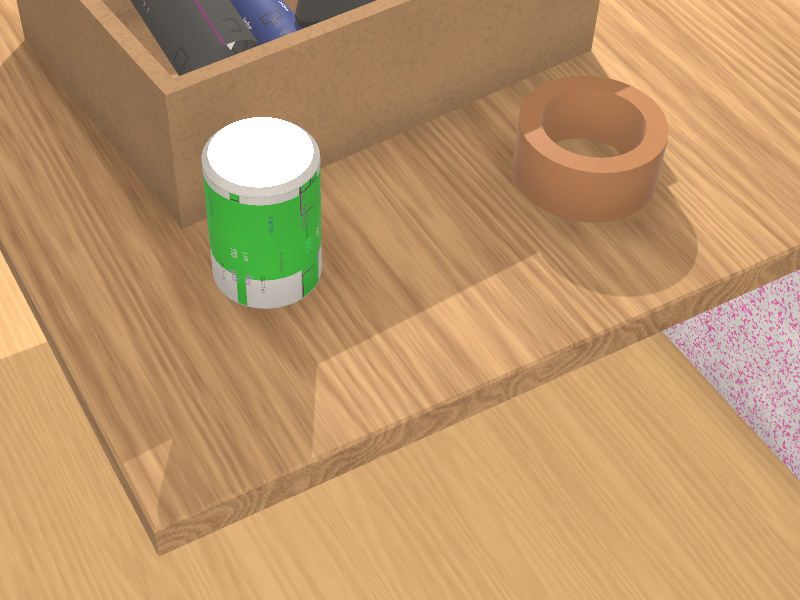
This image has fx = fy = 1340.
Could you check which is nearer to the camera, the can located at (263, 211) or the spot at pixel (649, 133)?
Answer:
It's the can located at (263, 211).
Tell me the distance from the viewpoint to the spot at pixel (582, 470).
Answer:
Estimated at 1583mm.
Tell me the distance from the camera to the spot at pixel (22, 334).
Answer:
Maybe 1696mm.
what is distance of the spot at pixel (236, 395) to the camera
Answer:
843mm, roughly.
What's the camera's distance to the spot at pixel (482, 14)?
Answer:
Around 987mm.
